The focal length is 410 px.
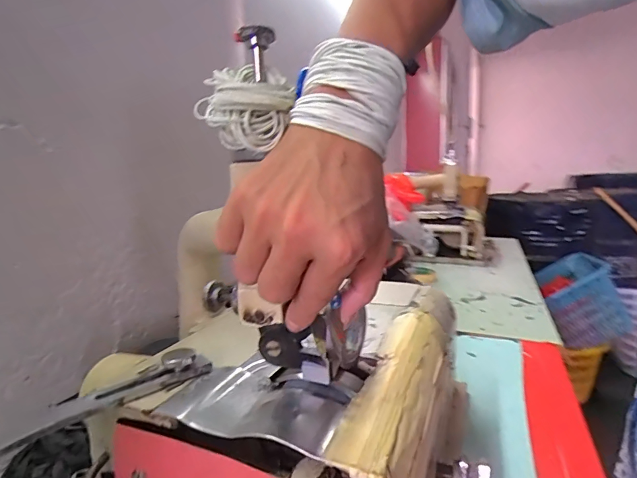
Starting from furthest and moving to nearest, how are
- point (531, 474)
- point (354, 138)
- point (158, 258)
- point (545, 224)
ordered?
point (545, 224) > point (158, 258) > point (531, 474) > point (354, 138)

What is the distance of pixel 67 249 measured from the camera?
46.4 centimetres

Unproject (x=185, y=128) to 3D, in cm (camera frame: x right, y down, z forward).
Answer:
(-22.0, -18.2, 67.5)

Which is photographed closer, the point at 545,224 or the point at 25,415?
the point at 25,415

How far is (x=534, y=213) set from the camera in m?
2.129

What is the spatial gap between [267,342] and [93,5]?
0.408 m

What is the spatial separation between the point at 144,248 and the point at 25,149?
0.191 m

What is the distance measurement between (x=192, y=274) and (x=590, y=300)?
5.794 feet

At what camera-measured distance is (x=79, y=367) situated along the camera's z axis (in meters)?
0.475

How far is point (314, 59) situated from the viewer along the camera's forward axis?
0.244 m

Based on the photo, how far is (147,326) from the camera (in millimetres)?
573

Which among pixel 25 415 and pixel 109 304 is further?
pixel 109 304

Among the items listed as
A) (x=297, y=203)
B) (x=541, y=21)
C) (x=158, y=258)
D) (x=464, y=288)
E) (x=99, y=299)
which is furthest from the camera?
(x=464, y=288)

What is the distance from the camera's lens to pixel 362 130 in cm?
22.6

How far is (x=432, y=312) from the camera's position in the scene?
43.3 cm

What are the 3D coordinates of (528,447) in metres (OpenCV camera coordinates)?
(0.217, 0.216, 0.423)

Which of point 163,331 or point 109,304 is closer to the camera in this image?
point 109,304

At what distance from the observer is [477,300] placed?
884 mm

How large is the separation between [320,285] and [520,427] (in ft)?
1.230

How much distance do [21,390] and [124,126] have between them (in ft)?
1.227

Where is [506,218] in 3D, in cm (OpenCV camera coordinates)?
(98.4, -10.7, 213.7)

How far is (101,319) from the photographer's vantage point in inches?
19.97

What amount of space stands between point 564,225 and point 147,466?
2218mm
